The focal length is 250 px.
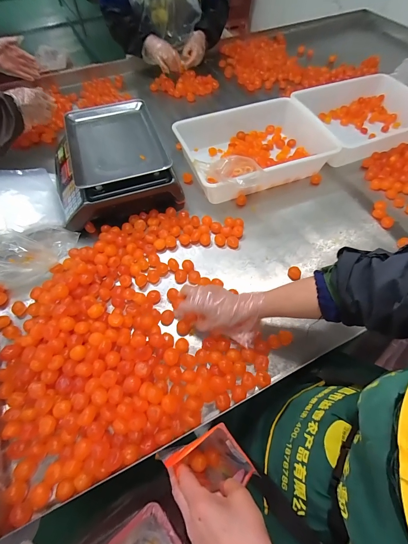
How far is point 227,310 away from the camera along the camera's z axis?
1.594ft

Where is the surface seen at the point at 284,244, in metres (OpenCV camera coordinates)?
(0.215, -0.073, 0.673)

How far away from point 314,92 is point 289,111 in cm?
12.0

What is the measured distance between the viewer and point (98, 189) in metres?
0.612

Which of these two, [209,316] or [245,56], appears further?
[245,56]

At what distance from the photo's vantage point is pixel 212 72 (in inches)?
42.52

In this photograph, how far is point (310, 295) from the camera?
16.62 inches

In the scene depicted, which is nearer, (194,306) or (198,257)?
(194,306)

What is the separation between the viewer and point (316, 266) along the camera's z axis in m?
0.632

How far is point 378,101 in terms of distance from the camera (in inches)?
36.04

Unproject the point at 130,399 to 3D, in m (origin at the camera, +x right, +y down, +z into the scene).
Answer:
(-0.136, 0.237, 0.470)

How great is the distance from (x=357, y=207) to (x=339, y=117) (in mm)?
422

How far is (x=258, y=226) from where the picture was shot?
702 mm

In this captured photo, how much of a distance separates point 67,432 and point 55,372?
105 millimetres

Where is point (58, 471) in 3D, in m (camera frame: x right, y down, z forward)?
(-0.241, 0.329, 0.418)

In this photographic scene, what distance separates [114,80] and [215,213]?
31.21 inches

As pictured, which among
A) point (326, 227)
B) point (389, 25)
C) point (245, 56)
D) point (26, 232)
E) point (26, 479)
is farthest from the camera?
point (389, 25)

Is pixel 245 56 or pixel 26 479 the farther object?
pixel 245 56

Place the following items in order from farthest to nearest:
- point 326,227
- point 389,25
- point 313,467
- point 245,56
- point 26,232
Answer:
point 389,25
point 245,56
point 326,227
point 26,232
point 313,467

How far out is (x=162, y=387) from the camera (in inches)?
18.63

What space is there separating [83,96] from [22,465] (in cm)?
115.0

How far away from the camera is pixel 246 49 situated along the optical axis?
3.715ft

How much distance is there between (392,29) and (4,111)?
1742mm
